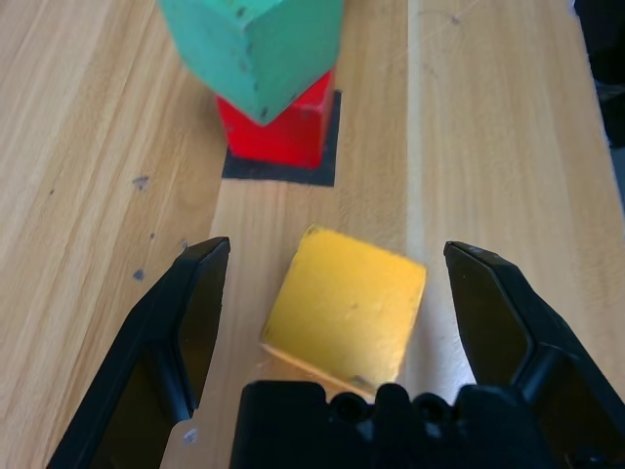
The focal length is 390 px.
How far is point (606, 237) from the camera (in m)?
0.157
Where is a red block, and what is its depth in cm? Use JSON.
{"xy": [291, 141], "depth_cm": 15.6}
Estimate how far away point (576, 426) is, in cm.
6.9
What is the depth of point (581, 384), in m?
0.069
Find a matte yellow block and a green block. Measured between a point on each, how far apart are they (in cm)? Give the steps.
Matte yellow block: at (344, 313), depth ≈ 10.9 cm
Green block: at (259, 51), depth ≈ 10.5 cm
Offset across the image ≈ 7.6 cm
Depth offset = 10.9 - 10.5 = 0.4 cm
Total distance = √(offset across the image² + depth offset²) = √(7.6² + 0.4²) = 7.6 cm
